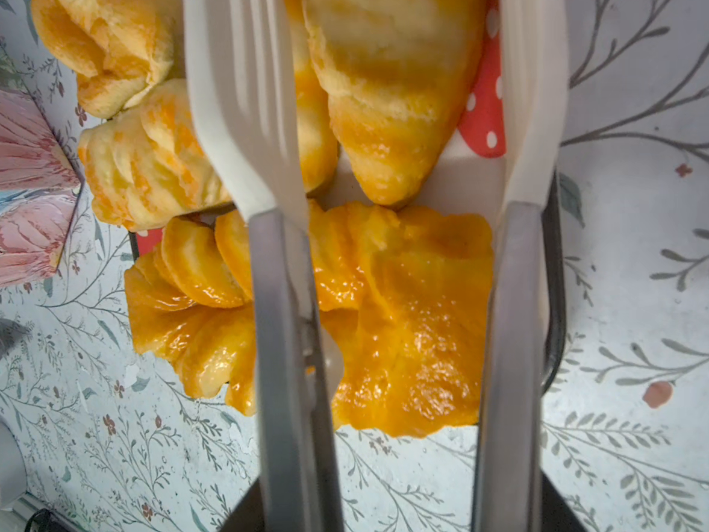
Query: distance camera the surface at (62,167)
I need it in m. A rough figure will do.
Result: 0.34 metres, roughly.
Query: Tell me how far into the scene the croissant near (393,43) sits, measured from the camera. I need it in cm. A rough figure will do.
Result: Looks like 13 centimetres.
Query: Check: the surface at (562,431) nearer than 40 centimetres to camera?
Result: yes
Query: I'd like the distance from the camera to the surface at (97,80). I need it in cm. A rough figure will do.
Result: 21 centimetres from the camera.
